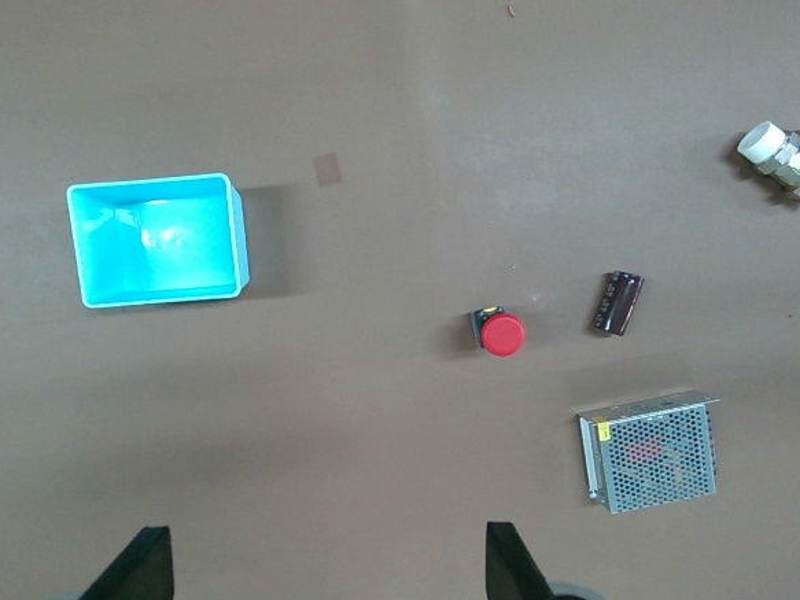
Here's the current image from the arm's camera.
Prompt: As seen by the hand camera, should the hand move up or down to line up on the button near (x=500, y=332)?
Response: It has to go up to point at the button near (x=500, y=332).

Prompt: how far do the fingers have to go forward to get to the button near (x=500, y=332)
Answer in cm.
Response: The button near (x=500, y=332) is 31.8 centimeters ahead.

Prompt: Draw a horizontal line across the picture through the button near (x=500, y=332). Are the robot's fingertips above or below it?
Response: The robot's fingertips appear below the button near (x=500, y=332) in the picture.

